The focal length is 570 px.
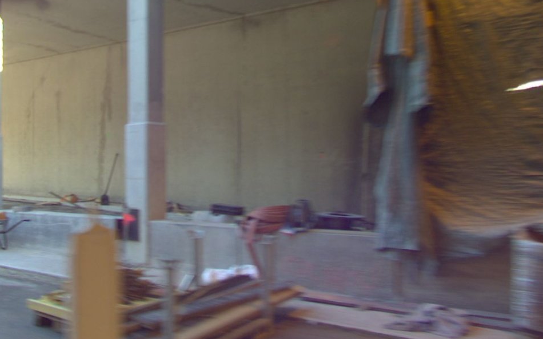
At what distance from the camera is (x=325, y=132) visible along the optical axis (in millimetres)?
11914

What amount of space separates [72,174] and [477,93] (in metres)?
12.2

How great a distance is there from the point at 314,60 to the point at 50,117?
831 centimetres

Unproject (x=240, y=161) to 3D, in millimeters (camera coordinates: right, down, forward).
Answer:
(-720, -165, 12890)

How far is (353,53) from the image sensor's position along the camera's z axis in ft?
38.1

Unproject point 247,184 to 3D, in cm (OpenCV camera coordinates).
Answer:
(-56, 32, 1280)

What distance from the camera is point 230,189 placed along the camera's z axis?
13.0 meters

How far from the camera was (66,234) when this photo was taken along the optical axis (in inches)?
350

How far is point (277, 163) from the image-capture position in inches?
490

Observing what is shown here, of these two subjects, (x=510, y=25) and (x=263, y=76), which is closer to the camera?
(x=510, y=25)

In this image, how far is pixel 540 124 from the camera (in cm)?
566

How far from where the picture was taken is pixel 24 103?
1649cm

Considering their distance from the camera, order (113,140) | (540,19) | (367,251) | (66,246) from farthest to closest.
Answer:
(113,140) > (66,246) > (367,251) > (540,19)

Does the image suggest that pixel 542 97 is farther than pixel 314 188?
No

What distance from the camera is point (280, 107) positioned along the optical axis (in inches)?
488

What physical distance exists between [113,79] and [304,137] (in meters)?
5.81

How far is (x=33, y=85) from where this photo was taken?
641 inches

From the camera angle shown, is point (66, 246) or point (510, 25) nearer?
point (510, 25)

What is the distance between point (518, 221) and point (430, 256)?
859 millimetres

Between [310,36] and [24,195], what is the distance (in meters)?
9.95

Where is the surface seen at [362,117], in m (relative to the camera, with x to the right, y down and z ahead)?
(1.68, -0.97, 11.52)

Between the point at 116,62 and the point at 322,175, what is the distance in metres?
6.47

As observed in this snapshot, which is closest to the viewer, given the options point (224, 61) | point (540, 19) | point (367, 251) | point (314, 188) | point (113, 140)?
point (540, 19)
